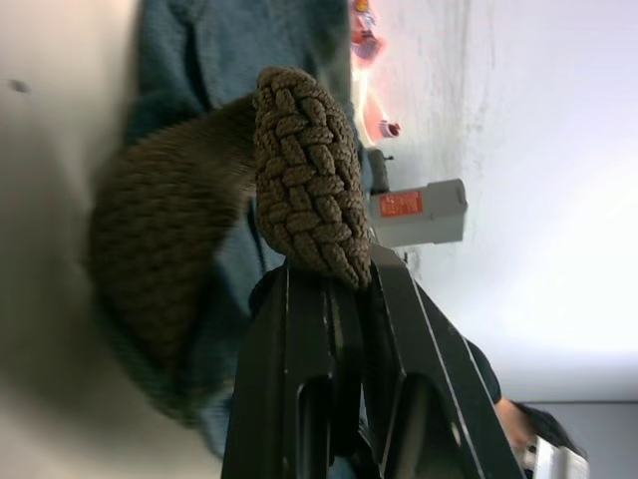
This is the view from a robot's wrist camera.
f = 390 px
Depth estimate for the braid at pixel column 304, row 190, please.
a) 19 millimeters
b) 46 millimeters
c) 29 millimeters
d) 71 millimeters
d

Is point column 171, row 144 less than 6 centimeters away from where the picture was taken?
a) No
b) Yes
a

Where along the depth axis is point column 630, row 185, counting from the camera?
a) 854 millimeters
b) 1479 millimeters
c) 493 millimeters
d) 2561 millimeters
a

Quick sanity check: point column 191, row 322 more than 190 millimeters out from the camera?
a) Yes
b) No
b

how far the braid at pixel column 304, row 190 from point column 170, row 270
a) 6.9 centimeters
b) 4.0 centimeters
b

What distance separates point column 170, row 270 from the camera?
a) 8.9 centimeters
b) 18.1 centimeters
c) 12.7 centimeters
a

